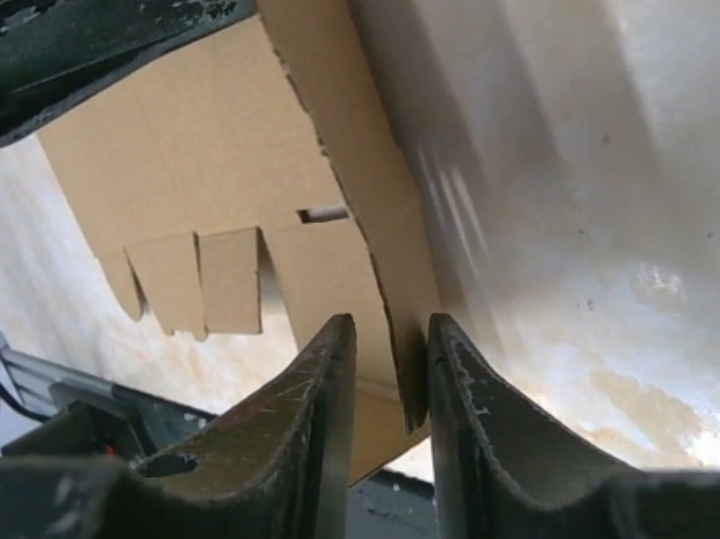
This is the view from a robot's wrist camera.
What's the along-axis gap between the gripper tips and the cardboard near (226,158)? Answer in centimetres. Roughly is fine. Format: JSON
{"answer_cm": 9}
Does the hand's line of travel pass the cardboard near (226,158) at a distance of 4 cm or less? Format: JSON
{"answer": false}
